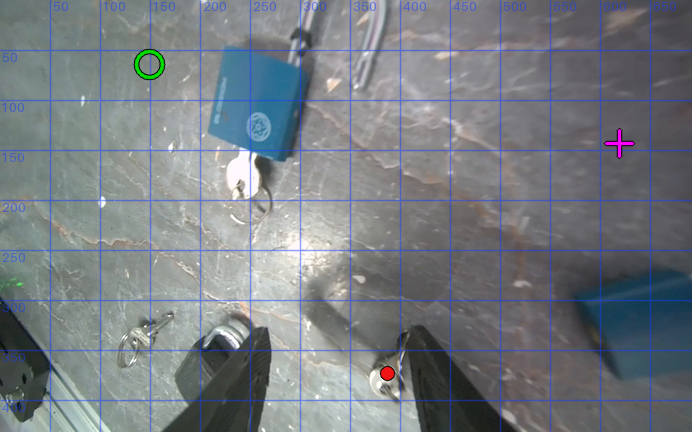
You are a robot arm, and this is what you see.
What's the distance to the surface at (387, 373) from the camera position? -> Roughly 0.104 meters from the viewpoint.
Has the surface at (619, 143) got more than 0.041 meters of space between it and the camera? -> yes
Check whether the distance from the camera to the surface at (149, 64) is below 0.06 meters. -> no
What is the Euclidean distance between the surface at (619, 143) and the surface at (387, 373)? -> Around 0.110 meters.
